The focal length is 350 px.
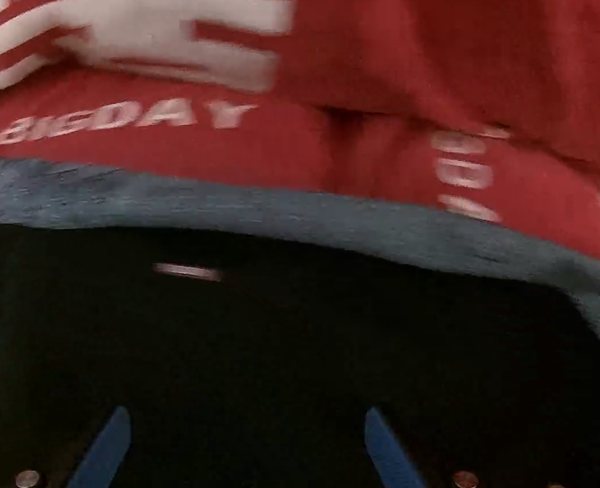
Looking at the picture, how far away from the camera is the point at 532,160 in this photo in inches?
10.10

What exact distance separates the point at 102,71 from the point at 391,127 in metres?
0.233

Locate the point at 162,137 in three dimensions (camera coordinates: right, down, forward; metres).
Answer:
(-0.088, -0.074, 0.218)

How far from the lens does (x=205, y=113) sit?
0.233 m

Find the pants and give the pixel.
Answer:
(244, 356)

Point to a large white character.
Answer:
(106, 6)

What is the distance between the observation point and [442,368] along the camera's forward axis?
0.139 m

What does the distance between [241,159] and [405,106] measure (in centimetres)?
12.7

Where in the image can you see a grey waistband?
[221, 201]

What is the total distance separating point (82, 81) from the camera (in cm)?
23.2

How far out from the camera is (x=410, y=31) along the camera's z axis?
191 mm

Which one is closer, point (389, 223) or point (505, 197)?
point (389, 223)

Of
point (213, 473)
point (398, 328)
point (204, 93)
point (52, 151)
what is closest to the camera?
point (213, 473)

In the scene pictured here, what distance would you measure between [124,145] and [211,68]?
0.079 meters

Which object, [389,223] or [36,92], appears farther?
[36,92]

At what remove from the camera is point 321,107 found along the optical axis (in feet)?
0.864

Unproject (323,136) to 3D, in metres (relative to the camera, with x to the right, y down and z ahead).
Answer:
(0.019, -0.079, 0.254)

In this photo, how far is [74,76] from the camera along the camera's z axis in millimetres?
234

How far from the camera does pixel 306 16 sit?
17.3cm

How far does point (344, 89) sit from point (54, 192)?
0.640ft
